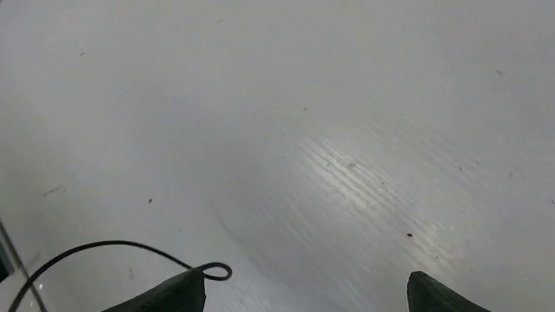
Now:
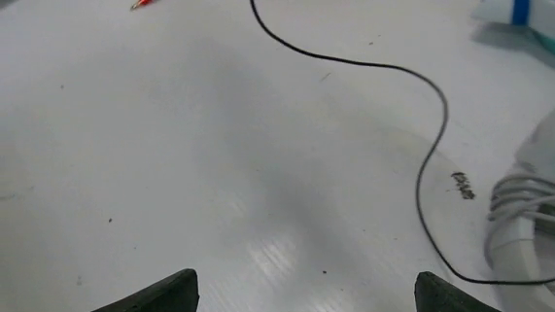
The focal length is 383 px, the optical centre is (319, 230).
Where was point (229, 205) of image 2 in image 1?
[277, 160]
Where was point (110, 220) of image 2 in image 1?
[150, 200]
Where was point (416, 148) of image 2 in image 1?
[533, 26]
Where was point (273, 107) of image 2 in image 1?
[315, 16]
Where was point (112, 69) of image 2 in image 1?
[126, 18]
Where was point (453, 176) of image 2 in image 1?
out of view
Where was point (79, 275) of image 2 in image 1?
[130, 267]
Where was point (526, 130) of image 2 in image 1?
out of view
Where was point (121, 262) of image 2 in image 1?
[169, 248]
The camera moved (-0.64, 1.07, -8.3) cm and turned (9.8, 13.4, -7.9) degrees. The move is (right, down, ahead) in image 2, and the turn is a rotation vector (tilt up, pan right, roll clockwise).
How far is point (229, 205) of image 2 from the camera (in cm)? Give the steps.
Match in image 1: (277, 160)
Lens distortion: small
Corrected for the turn = (277, 160) rotated by (-9.8, -13.4, 7.9) degrees = (190, 213)
Parallax in x = 190 - 229 = -39 px
Pixels from centre = 190 - 319 = -129 px
Depth = (focal length * move right - pixels from centre * move ahead) / parallax = (383 * (-0.64) - (-129) * (-8.3)) / (-39) = (-245.12 - 1070.7) / (-39) = -1315.82 / (-39) = 33.7 cm
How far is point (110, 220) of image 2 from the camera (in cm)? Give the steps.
Match in image 1: (150, 200)
Lens distortion: small
Corrected for the turn = (150, 200) rotated by (-9.8, -13.4, 7.9) degrees = (32, 233)
Parallax in x = 32 - 110 = -78 px
Pixels from centre = 32 - 319 = -287 px
Depth = (focal length * move right - pixels from centre * move ahead) / parallax = (383 * (-0.64) - (-287) * (-8.3)) / (-78) = (-245.12 - 2382.1) / (-78) = -2627.22 / (-78) = 33.7 cm
